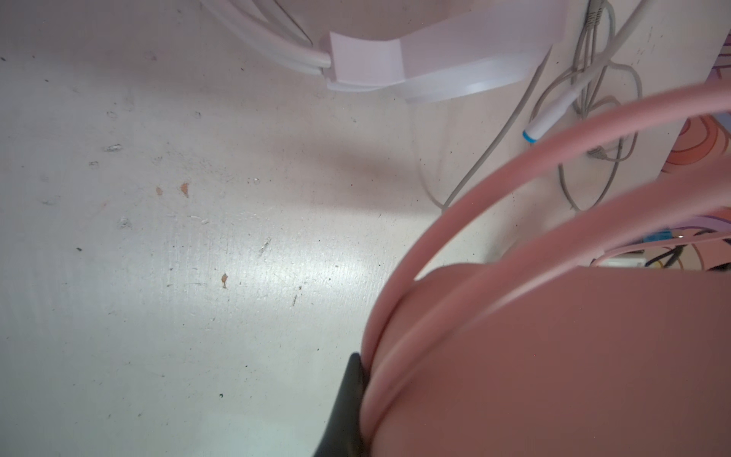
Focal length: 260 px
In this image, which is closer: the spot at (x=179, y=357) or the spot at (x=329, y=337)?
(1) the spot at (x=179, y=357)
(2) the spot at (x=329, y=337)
(1)
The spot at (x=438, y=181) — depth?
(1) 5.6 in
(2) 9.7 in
(2)
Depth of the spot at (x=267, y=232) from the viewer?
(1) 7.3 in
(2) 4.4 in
(1)
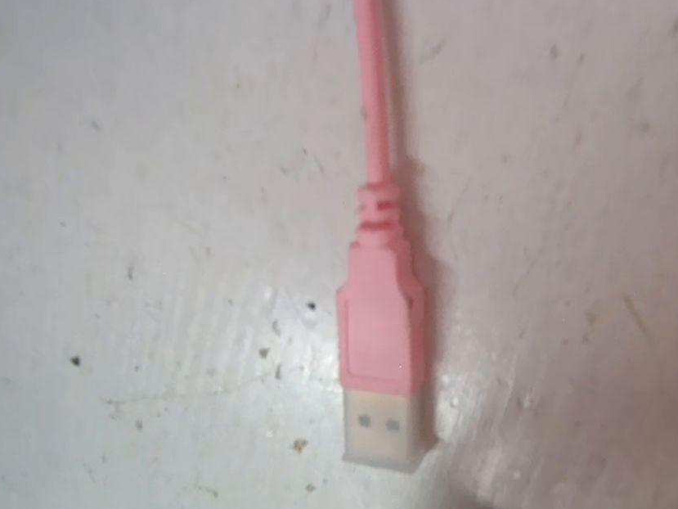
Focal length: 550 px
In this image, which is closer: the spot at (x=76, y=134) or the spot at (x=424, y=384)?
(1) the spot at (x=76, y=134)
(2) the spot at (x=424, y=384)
(2)
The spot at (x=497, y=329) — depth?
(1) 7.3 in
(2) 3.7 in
(2)
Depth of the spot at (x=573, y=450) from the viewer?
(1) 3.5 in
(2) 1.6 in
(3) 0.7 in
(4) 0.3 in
(1)
